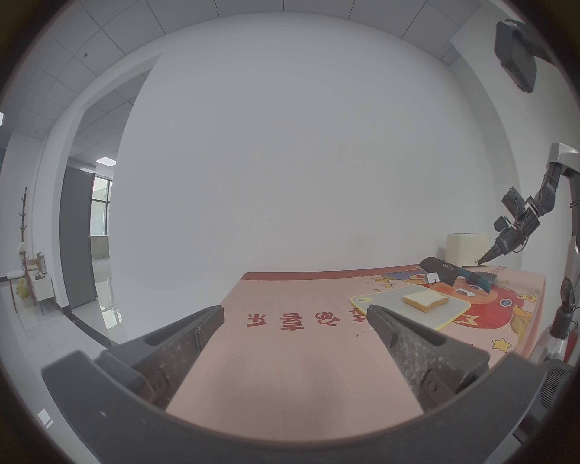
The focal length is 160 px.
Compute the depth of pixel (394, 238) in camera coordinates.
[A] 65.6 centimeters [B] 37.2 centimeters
A
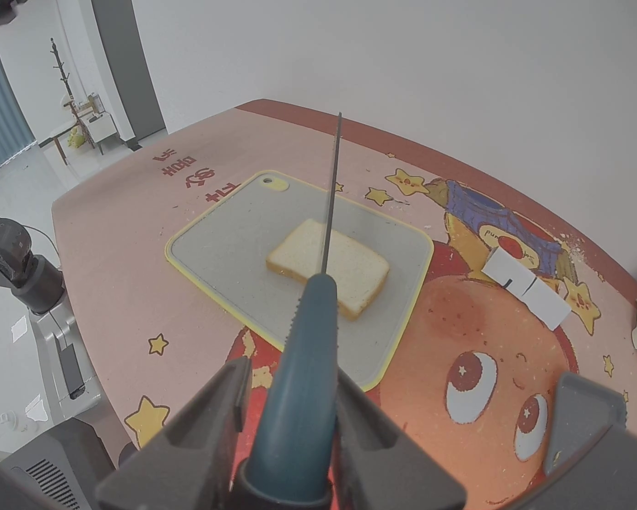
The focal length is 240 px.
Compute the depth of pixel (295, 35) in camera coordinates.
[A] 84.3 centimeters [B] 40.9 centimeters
B
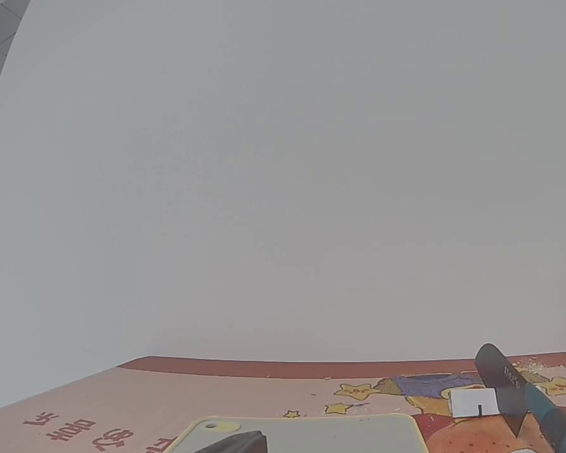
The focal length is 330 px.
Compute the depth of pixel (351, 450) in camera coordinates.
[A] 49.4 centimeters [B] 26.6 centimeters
B
